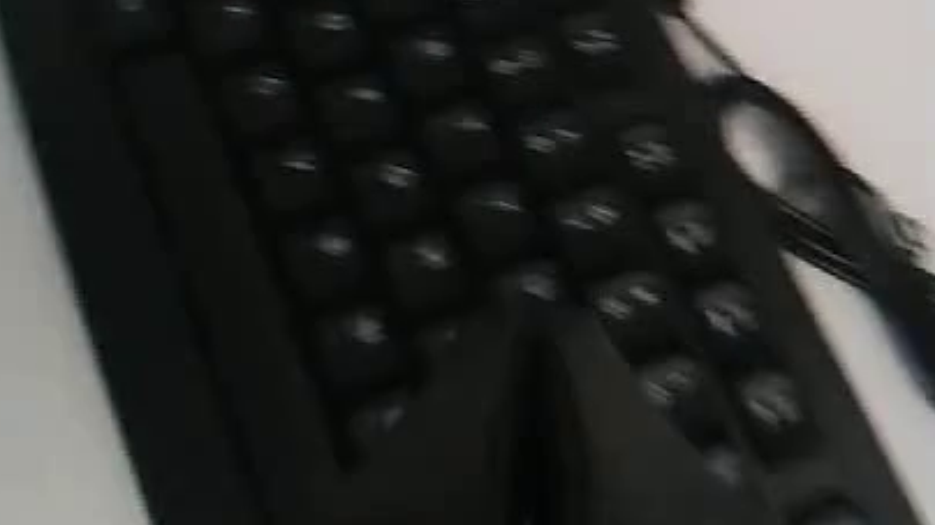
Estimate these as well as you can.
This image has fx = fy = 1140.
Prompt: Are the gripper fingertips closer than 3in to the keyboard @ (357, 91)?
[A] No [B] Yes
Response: [A]

